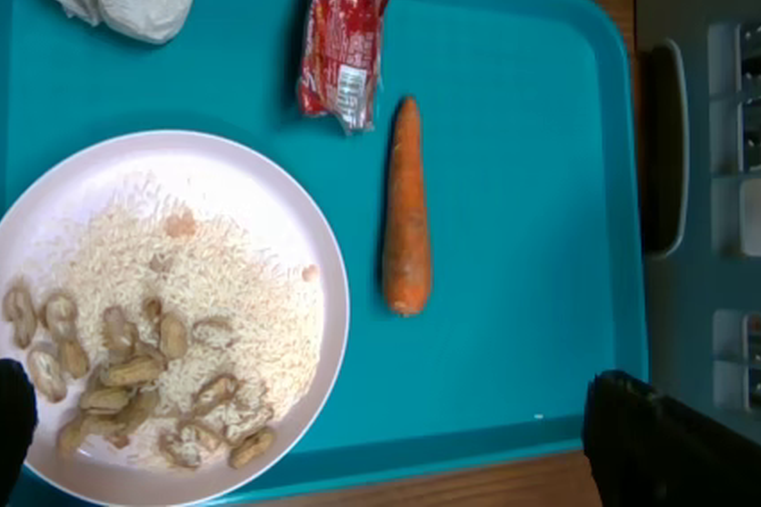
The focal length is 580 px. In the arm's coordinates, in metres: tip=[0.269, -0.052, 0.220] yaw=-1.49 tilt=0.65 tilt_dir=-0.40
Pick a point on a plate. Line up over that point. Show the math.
Plate: pixel (150, 293)
Where the gripper would land: (168, 298)
Gap right in the image ≈ -0.009 m
Gap up in the image ≈ 0.003 m
Image right, in the arm's axes = (cos(yaw), sin(yaw)) = (cos(-1.49), sin(-1.49)) = (0.081, -0.997)
Image up, in the arm's axes = (-sin(yaw), cos(yaw)) = (0.997, 0.081)
Move = gap right * image right + gap up * image up = -0.009 * (0.081, -0.997) + 0.003 * (0.997, 0.081) = (0.002, 0.009) m
Goal = tip + move = (0.269, -0.052) + (0.002, 0.009) = (0.271, -0.043) m
Length of the move = sqrt(0.002^2 + 0.009^2) = 0.009 m
Lined up before moving (within 0.02 m)? 0.009 < 0.02, so yes
